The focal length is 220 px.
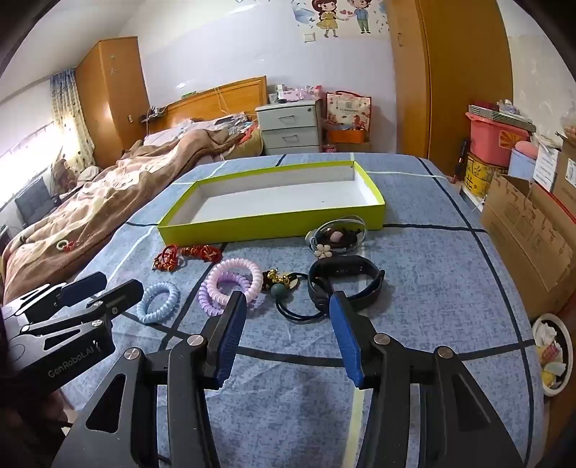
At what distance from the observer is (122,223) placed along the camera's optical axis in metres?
0.539

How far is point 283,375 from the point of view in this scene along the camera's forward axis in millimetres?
130

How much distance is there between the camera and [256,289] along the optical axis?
177mm

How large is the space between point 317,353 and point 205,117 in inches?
84.26

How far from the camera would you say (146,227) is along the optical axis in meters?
0.321

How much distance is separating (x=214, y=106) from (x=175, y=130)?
0.413m

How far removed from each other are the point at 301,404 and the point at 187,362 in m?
0.090

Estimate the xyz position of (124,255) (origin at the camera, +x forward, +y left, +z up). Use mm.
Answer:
(267, 243, -20)

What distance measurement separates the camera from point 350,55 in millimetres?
1213

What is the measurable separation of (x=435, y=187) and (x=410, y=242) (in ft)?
0.562

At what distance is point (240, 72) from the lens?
4.883 feet

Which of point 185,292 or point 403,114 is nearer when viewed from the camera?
point 185,292

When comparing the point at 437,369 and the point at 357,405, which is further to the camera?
the point at 357,405

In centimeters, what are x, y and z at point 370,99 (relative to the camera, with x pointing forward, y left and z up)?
(130.5, -62.3, 104.8)

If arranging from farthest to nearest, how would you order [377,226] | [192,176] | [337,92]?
[337,92] > [192,176] > [377,226]

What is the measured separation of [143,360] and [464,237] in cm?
30.4

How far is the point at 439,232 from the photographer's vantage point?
21.7 cm

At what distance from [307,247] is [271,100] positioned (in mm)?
1766

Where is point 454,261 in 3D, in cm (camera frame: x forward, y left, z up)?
(17.9, -17.2, -2.0)

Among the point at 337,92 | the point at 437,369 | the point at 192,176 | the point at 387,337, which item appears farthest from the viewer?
the point at 337,92

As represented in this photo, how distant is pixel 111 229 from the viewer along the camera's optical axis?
501 mm

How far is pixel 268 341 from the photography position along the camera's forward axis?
15.3 centimetres

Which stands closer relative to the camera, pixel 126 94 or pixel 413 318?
pixel 413 318
